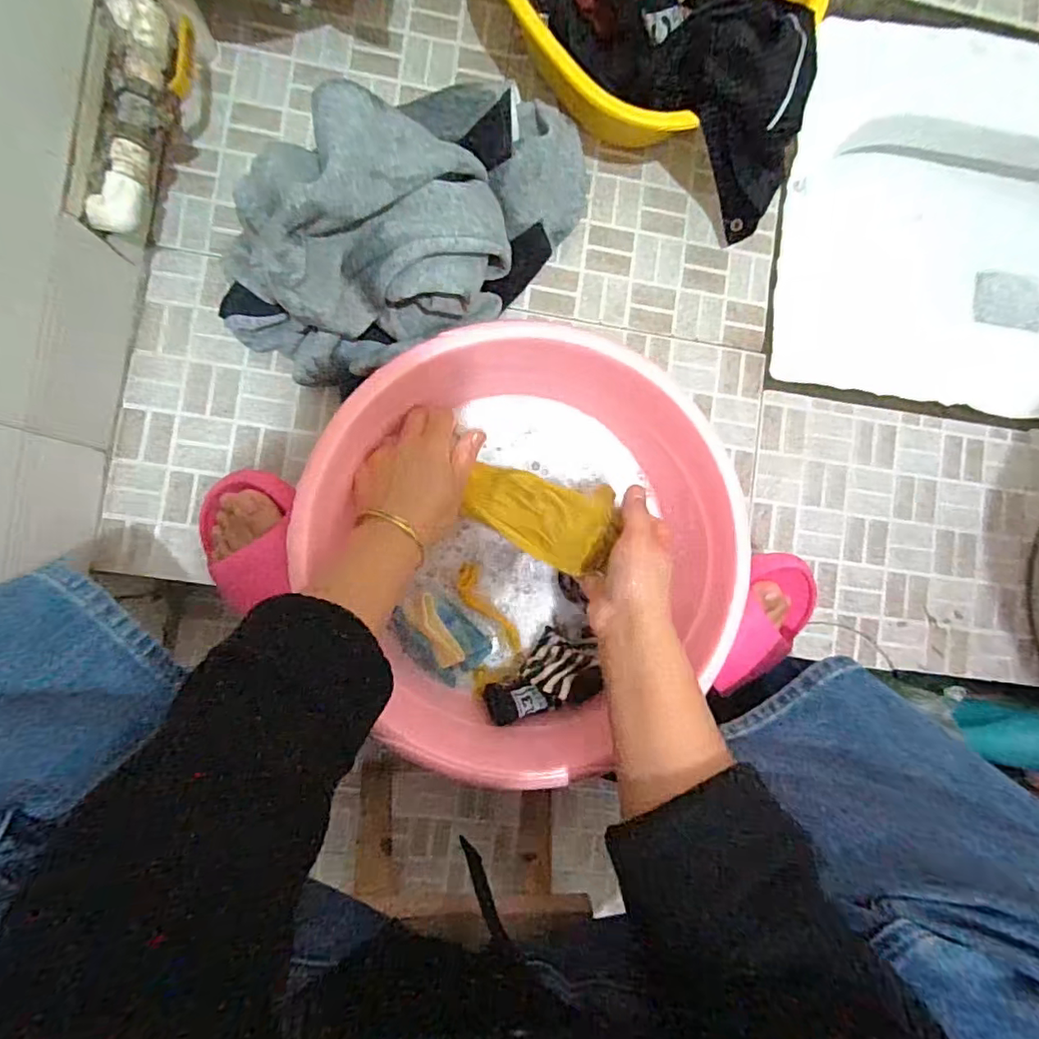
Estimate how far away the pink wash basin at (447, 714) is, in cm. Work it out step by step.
Opposite edges: (519, 321), (519, 791)
Physical size ≈ 39.1 cm
Apparent size = 791 − 321 = 470 px
Focal length ≈ 580 px
Depth = focal length × physical size / apparent size = 580 × 39.1 / 470 = 48.3 cm
